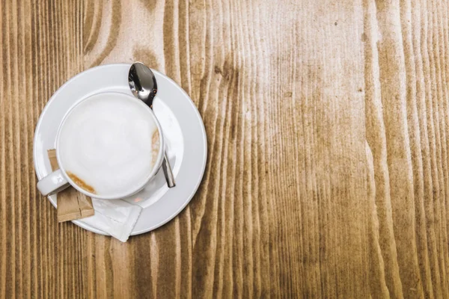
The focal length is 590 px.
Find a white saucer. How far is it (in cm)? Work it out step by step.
Position in the image: (173, 132)
Edge pixels: (55, 92), (200, 179)
Apparent size = √((200 - 55)² + (179 - 92)²) = 169 px
Physical size ≈ 15.9 cm
Distance = focal length × physical size / apparent size = 590 × 15.9 / 169 = 55.5 cm
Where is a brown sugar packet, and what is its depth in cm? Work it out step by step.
Position in the image: (70, 199)
Edge pixels: (48, 150), (80, 218)
Apparent size = √((80 - 48)² + (218 - 150)²) = 75 px
Physical size ≈ 7.0 cm
Distance = focal length × physical size / apparent size = 590 × 7.0 / 75 = 55.1 cm
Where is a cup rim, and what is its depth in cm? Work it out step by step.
Position in the image: (154, 167)
Edge pixels: (55, 144), (163, 151)
Apparent size = √((163 - 55)² + (151 - 144)²) = 108 px
Physical size ≈ 9.4 cm
Distance = focal length × physical size / apparent size = 590 × 9.4 / 108 = 51.4 cm
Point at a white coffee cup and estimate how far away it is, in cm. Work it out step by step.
Position in the image: (106, 147)
Edge pixels: (40, 190), (154, 116)
Apparent size = √((154 - 40)² + (190 - 116)²) = 136 px
Physical size ≈ 11.8 cm
Distance = focal length × physical size / apparent size = 590 × 11.8 / 136 = 51.2 cm
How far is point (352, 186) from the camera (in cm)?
59.3
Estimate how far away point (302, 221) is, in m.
0.593
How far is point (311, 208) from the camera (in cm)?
59.3
